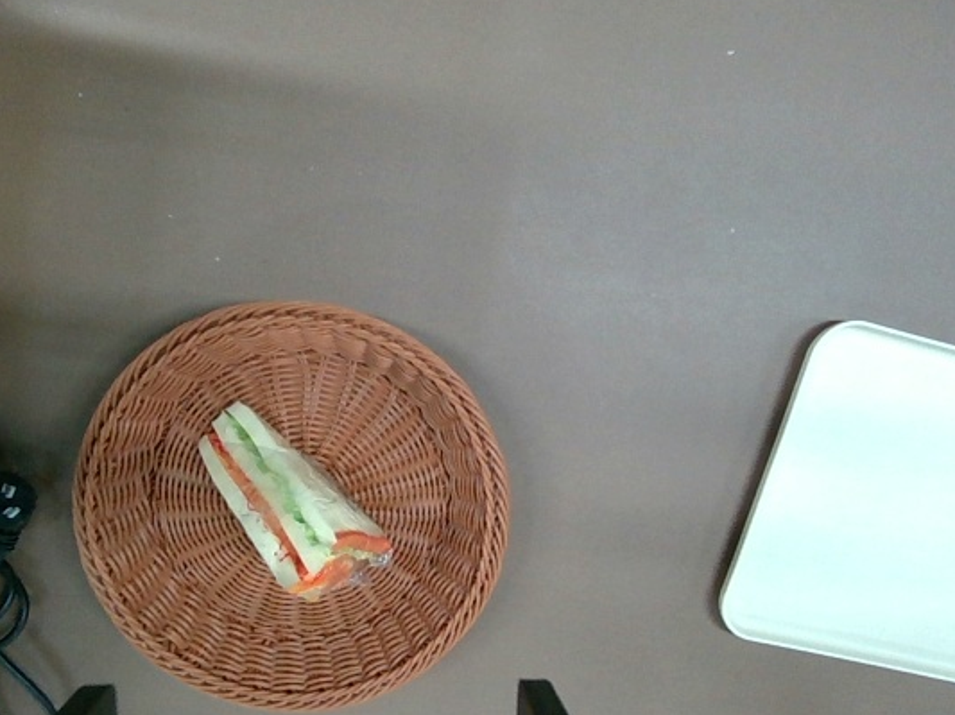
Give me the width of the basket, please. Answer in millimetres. ~291 millimeters
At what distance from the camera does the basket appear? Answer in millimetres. ~497 millimeters
